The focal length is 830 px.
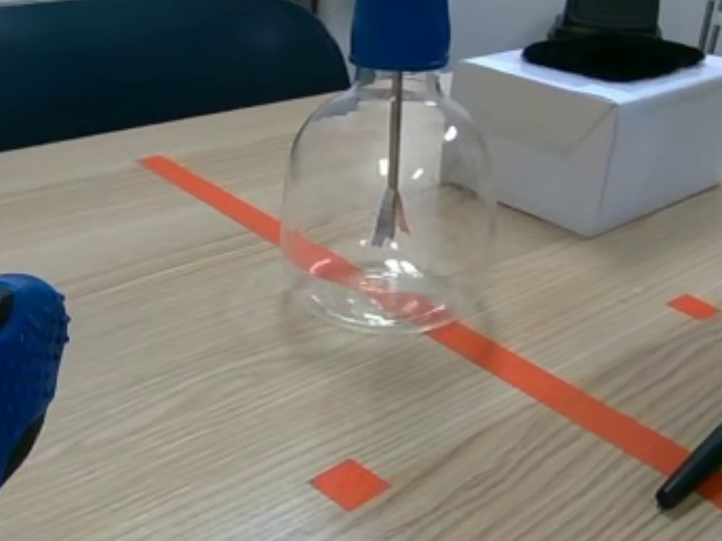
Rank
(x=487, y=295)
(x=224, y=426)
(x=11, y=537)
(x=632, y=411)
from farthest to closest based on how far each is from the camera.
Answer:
(x=487, y=295), (x=632, y=411), (x=224, y=426), (x=11, y=537)

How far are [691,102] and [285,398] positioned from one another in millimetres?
310

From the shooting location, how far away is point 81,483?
0.859ft

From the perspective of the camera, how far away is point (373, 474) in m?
0.276

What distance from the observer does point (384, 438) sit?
294 millimetres

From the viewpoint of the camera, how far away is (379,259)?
1.105ft

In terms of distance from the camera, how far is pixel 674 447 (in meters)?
0.301

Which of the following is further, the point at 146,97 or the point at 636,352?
the point at 146,97

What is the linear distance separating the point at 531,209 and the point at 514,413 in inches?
7.98

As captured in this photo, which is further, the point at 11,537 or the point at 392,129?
the point at 392,129

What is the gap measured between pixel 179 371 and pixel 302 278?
0.226ft

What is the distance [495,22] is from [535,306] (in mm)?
2481

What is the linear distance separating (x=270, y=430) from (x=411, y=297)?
0.089 meters

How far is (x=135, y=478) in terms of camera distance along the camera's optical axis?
26.6cm

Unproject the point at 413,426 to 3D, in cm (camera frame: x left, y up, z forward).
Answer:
(-1.9, -5.7, 30.2)

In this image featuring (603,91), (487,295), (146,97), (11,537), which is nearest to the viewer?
(11,537)

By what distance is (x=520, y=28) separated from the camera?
2704 millimetres

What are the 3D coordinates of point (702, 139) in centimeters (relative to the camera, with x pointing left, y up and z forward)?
(-20.3, 7.7, 51.0)

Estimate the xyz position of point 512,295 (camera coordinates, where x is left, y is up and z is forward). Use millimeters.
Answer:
(-72, -13, 400)

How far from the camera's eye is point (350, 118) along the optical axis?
1.118 feet

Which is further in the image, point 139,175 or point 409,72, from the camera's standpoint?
point 139,175

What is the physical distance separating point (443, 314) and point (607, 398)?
7.7 cm

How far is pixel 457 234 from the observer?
1.122 ft
